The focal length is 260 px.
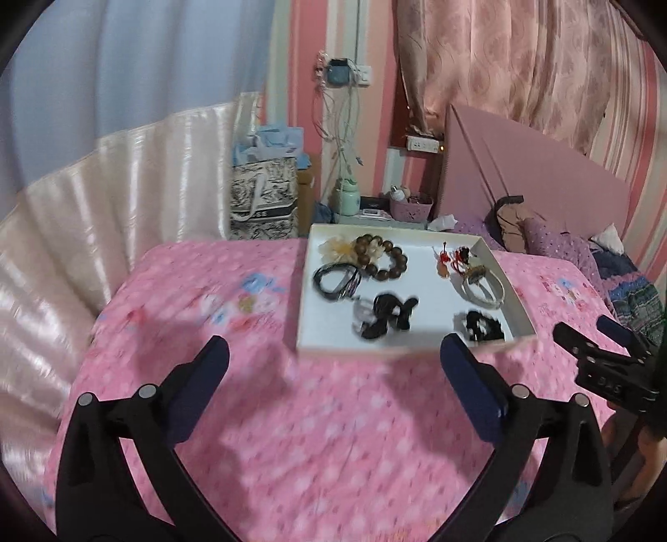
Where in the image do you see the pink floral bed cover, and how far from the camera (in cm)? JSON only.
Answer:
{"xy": [334, 438], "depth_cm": 21.3}

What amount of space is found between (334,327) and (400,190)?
92.3cm

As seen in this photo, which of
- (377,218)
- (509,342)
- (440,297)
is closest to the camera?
(509,342)

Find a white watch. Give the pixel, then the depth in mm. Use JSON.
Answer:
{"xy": [484, 286], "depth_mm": 385}

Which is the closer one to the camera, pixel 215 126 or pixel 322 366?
pixel 322 366

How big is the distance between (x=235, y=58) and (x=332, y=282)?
523mm

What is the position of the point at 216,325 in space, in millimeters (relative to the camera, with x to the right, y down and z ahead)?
(-145, 74, 292)

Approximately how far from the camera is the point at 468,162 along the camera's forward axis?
0.940 meters

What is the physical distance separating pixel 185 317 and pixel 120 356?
0.116m

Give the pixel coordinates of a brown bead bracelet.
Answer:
(384, 259)

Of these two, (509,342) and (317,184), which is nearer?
(509,342)

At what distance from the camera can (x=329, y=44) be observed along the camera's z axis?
2.436 ft

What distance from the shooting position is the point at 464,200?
1.030m

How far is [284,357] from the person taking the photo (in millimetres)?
281

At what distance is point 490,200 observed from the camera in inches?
40.35

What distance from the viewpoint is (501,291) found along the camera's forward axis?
354mm

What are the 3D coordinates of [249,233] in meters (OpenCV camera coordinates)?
(-0.269, -0.103, 0.792)

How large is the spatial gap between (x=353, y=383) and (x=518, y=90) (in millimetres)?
1386

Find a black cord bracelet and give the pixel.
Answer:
[336, 282]

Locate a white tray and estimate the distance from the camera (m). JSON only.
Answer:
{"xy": [400, 350], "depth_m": 0.262}

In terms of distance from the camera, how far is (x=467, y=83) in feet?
2.611

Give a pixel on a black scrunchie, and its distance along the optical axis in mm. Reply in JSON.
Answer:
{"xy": [482, 325], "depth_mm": 317}

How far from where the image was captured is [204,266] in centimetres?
38.6
